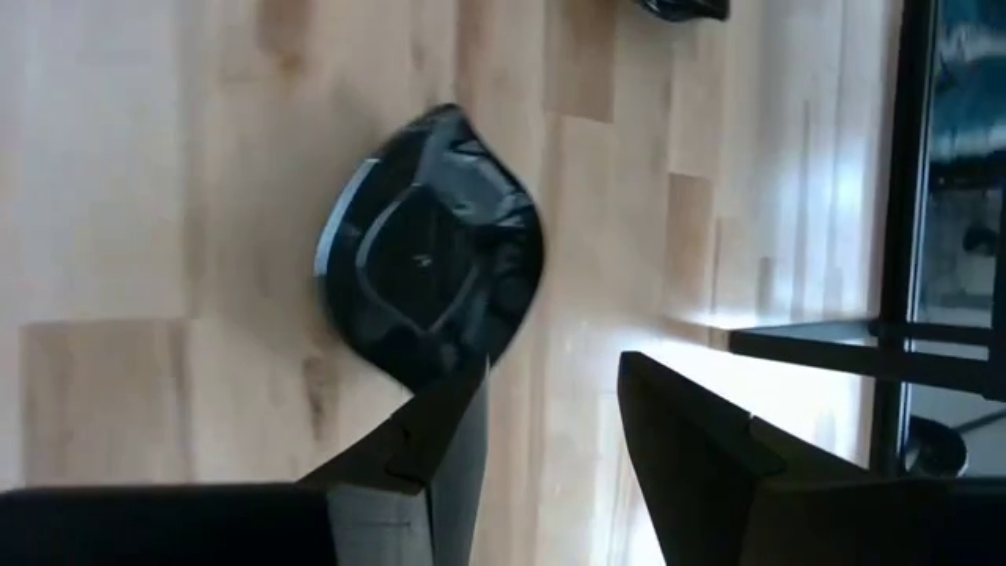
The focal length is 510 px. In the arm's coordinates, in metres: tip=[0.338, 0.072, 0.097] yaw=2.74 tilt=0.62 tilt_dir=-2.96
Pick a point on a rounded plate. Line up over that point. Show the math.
Rounded plate: pixel (429, 244)
Going straight down, the gripper lands at: (417, 328)
Error right in the picture: about 0.007 m
Error up in the picture: about 0.030 m
Picture right, in the arm's axes = (cos(yaw), sin(yaw)) = (cos(2.74), sin(2.74)) = (-0.920, 0.391)
Picture up, in the arm's axes = (-sin(yaw), cos(yaw)) = (-0.391, -0.920)
Move = error right * picture right + error up * picture up = 0.007 * (-0.920, 0.391) + 0.030 * (-0.391, -0.920) = (-0.018, -0.025) m
Target = tip + move = (0.338, 0.072) + (-0.018, -0.025) = (0.320, 0.047) m
Distance to move = sqrt((-0.018)^2 + (-0.025)^2) = 0.031 m
Lined up already (within 0.02 m)? 0.031 >= 0.02, so no
